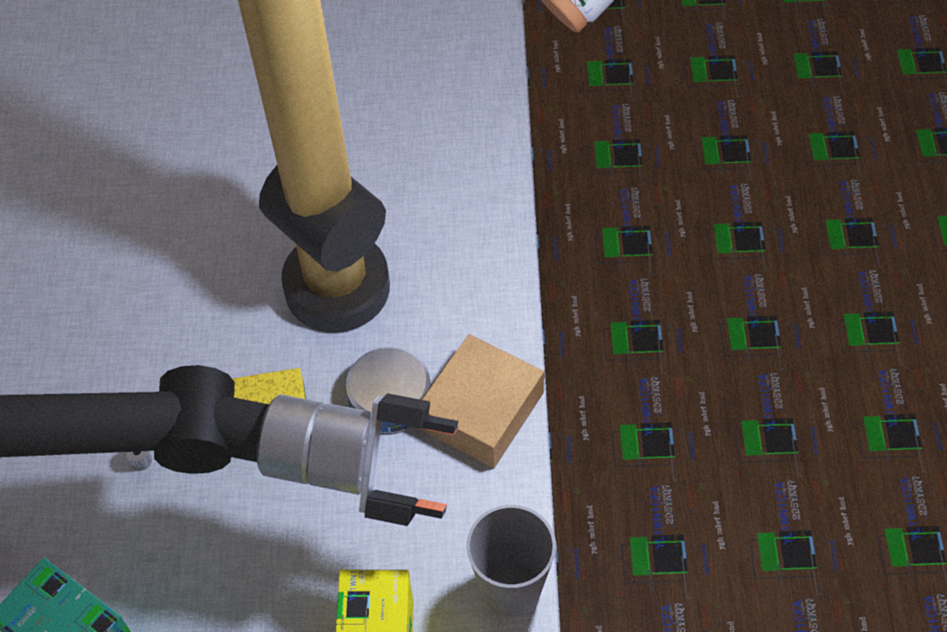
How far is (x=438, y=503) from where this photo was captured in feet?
4.190

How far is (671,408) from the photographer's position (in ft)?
7.814

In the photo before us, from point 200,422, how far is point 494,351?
332 mm

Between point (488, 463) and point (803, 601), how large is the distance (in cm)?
94.3

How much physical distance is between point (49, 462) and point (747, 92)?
168.8 cm

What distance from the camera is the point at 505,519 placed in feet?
4.344

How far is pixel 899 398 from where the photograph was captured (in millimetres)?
2381

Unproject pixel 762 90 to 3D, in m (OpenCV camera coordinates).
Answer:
(0.544, -0.424, 2.742)

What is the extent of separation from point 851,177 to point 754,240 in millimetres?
232

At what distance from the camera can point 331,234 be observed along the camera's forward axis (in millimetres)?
1390

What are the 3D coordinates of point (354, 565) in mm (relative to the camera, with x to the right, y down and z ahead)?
(-114, 239, 1392)

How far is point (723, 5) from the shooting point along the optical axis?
9.390ft

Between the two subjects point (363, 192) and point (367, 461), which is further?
point (363, 192)

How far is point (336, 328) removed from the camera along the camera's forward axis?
59.99 inches

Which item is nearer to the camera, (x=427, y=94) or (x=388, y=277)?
(x=388, y=277)

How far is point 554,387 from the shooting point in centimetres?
240.9

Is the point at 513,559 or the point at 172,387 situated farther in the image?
the point at 513,559
